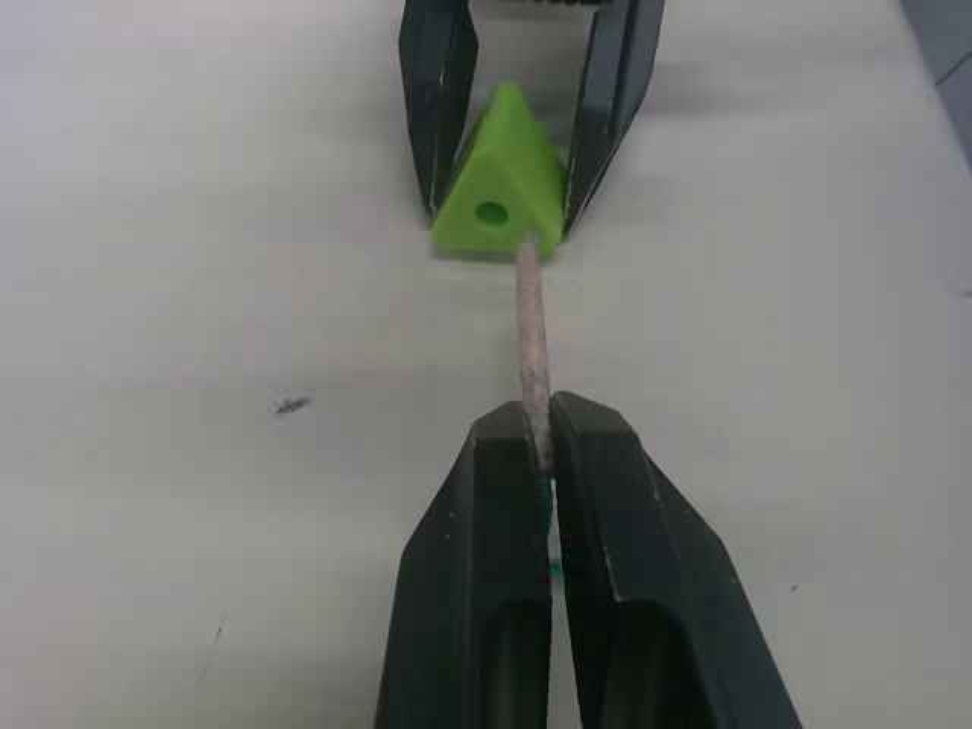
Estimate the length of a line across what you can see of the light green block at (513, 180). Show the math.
True size ≈ 2.6 cm
Edges: (459, 159), (563, 199)
Size in the image = sqrt((563 - 459)^2 + (199 - 159)^2) = 111 px
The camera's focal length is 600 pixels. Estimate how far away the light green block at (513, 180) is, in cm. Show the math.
Distance = focal length * true size / size in the image = 600 * 2.6 / 111 = 14.1 cm
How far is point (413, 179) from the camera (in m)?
0.157
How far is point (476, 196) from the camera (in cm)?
13.2
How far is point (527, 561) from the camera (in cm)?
6.1
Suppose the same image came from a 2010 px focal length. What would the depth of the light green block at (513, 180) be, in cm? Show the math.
Distance = focal length * true size / size in the image = 2010 * 2.6 / 111 = 47.1 cm
